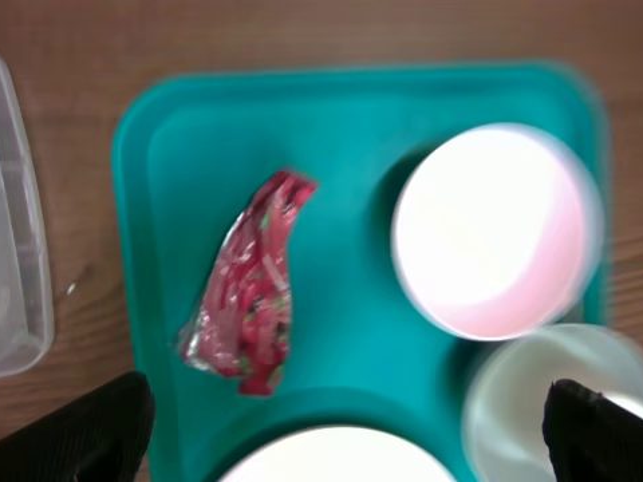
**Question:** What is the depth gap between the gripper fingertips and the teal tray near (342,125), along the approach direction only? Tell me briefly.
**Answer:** Approx. 20.7 centimeters.

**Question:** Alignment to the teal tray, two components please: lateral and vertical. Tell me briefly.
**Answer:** Approximately 0.6 centimeters to the left and 1.8 centimeters up.

